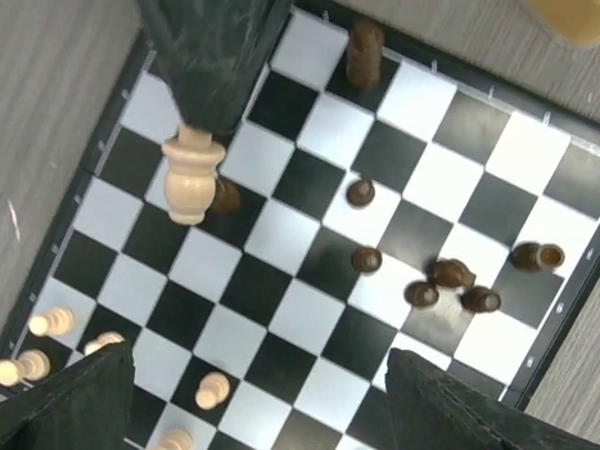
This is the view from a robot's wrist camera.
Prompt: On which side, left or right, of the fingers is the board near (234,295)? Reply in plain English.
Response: With respect to the fingers, the board near (234,295) is located on the left.

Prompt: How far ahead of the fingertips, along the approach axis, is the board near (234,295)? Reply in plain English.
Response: Moving straight along its axis, the tool tip reaches the level of the board near (234,295) after 0.114m.

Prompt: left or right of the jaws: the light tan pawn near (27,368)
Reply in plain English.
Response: Horizontally, the light tan pawn near (27,368) is offset from the gripper to the left.

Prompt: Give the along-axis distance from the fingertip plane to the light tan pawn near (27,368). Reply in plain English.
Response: Counting only the direction the gripper points, the light tan pawn near (27,368) is ahead of the jaw tips by 0.085m.

